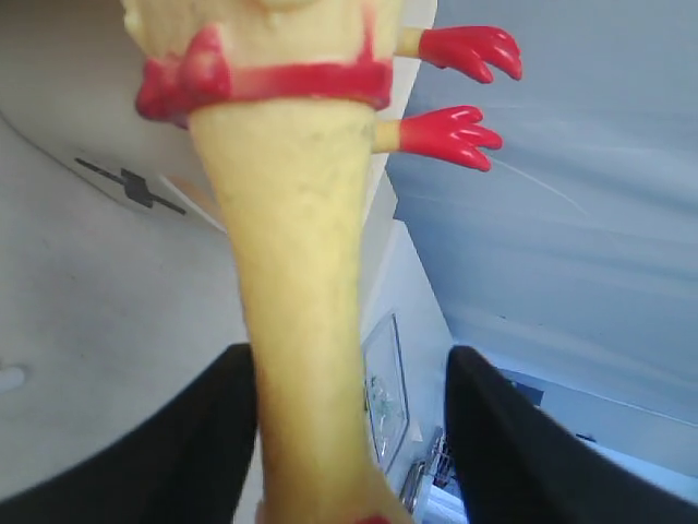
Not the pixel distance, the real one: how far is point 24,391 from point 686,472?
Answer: ~3.95 meters
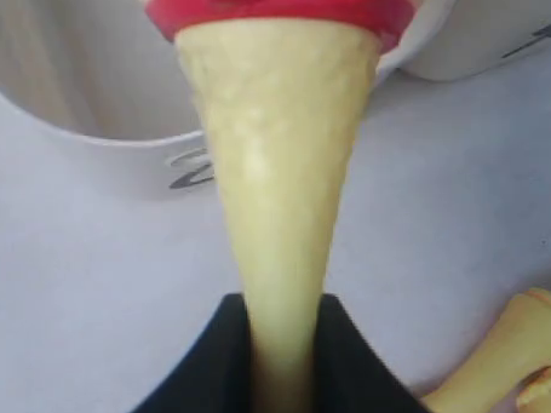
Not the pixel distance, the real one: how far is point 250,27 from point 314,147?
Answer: ~0.02 meters
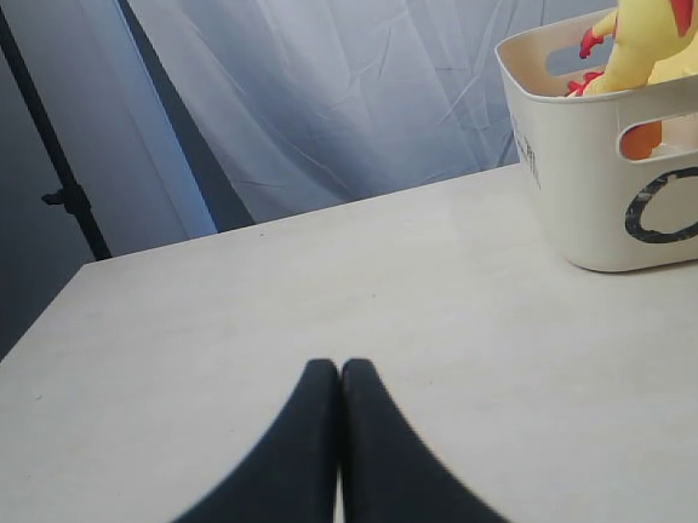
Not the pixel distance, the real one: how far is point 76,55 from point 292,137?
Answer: ~0.40 meters
